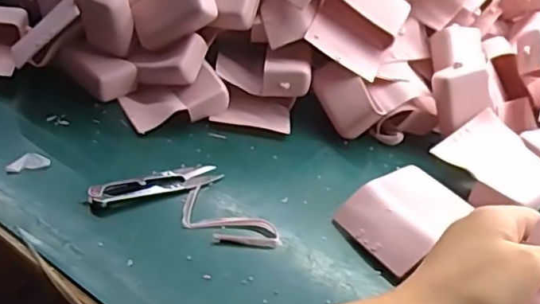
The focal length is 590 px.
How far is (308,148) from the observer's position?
51.0cm

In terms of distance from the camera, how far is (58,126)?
47.3 centimetres

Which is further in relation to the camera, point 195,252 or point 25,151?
point 25,151

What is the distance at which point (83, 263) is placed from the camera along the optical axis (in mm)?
364

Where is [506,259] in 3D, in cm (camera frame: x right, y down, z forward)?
(11.4, 5.3, 29.9)

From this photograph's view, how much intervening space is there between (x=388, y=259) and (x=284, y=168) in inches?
4.66

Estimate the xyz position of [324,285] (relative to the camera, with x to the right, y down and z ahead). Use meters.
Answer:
(0.035, 0.088, 0.390)

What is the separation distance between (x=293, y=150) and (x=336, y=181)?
0.05 metres

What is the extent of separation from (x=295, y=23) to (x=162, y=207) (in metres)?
0.20

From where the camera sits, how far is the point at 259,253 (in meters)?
0.40

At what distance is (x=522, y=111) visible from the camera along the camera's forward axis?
57.9cm

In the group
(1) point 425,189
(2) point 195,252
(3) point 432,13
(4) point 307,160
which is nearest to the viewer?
(2) point 195,252

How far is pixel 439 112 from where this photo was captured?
0.53 metres

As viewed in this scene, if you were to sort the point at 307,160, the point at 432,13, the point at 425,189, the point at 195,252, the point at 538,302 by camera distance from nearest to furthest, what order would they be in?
the point at 538,302, the point at 195,252, the point at 425,189, the point at 307,160, the point at 432,13

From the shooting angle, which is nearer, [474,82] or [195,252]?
[195,252]

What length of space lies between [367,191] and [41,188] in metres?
0.23

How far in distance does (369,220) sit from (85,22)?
0.927ft

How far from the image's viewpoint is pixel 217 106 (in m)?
0.51

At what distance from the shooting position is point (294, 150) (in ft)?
1.66

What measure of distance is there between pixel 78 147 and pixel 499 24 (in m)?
0.45

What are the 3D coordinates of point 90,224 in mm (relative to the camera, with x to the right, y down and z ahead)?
(-124, 50, 396)

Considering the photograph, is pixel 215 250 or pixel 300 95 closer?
pixel 215 250

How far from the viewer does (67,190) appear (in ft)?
1.36
